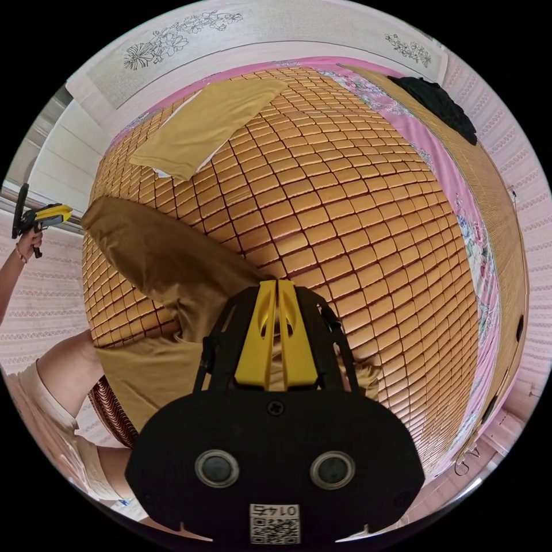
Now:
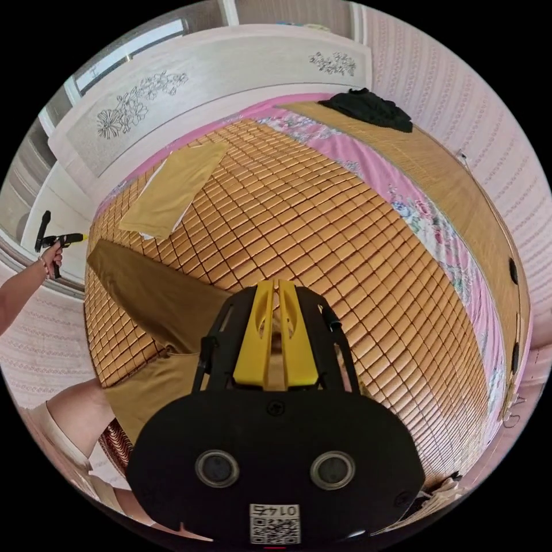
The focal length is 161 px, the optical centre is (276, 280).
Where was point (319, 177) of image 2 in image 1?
[394, 155]
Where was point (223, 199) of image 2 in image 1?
[272, 142]
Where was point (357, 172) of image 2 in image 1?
[430, 165]
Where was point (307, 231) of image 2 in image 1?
[376, 215]
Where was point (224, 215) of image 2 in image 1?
[272, 163]
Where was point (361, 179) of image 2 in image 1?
[434, 175]
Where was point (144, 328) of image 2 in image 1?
[144, 293]
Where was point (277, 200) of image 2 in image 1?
[345, 164]
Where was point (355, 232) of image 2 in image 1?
[422, 236]
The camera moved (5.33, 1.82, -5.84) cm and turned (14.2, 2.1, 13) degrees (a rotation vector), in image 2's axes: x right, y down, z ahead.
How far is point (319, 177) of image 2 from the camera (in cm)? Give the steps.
Same point in image 1: (394, 155)
Lens distortion: too large to triangulate
Depth by eye ≈ 29.1 cm
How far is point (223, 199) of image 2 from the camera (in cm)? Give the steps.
Same point in image 1: (272, 142)
Lens distortion: too large to triangulate
Depth by eye ≈ 28.9 cm
